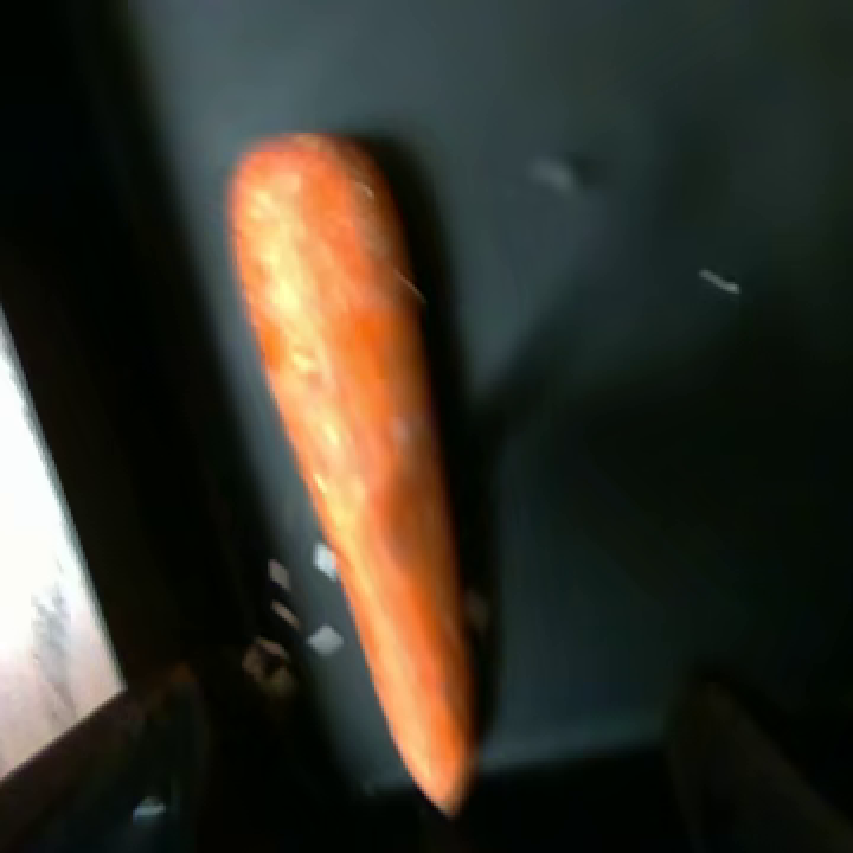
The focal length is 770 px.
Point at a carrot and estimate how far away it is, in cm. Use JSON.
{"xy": [332, 299], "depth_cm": 13.5}
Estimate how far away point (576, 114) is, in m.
0.14
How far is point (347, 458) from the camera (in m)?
0.14
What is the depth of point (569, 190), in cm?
14.6
